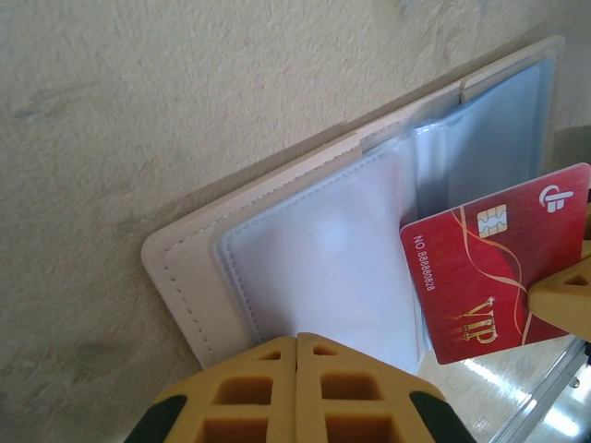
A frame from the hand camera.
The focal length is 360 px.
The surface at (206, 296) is 0.0cm above the tabletop.
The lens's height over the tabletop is 7.0cm.
